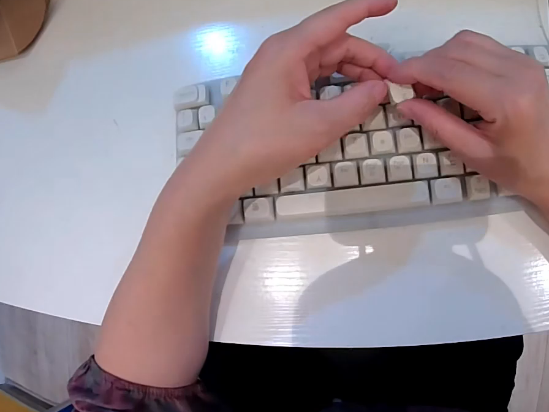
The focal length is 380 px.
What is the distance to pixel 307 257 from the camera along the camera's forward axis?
0.274 metres

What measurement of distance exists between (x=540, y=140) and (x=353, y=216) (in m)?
0.136

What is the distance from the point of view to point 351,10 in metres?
0.189

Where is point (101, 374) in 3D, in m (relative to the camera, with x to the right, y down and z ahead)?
(-0.129, 0.128, 0.241)

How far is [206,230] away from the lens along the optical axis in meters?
0.214

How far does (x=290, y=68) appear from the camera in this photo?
0.606 ft

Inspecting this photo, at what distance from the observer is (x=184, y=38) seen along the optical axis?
0.324 m

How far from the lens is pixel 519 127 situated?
0.162 meters

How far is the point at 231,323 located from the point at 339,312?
8.3cm

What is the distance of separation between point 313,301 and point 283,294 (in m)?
0.023

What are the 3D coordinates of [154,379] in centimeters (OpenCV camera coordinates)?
(-8.8, 12.7, 24.5)

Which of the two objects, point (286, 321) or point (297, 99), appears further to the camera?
point (286, 321)

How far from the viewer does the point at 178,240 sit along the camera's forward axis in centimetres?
20.7

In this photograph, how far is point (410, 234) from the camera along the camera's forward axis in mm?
260

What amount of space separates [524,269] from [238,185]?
21.4cm

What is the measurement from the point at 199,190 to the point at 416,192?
0.142m

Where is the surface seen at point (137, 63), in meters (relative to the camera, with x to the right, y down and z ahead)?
(-0.136, -0.138, 0.335)

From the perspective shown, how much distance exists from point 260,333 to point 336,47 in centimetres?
20.9

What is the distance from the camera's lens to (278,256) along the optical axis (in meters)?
0.281

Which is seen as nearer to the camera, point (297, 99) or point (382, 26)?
point (297, 99)
